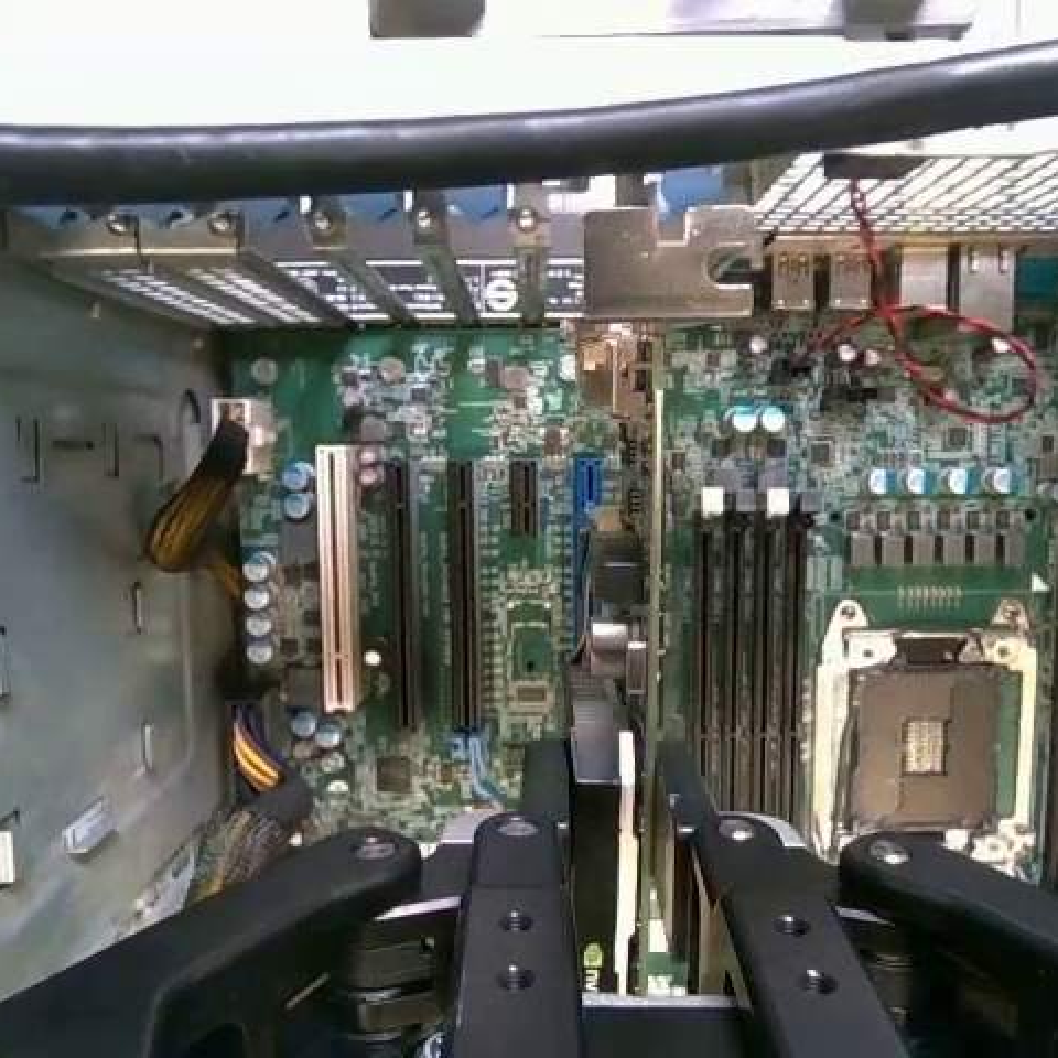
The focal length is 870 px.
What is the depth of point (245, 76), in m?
0.13
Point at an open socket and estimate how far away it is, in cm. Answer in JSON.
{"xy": [929, 752], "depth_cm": 29.5}
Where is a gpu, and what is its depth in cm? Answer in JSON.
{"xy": [602, 715], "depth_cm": 15.2}
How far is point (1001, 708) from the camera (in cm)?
29.5
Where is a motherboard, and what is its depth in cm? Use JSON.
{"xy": [523, 422], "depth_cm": 28.6}
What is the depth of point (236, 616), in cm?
30.1
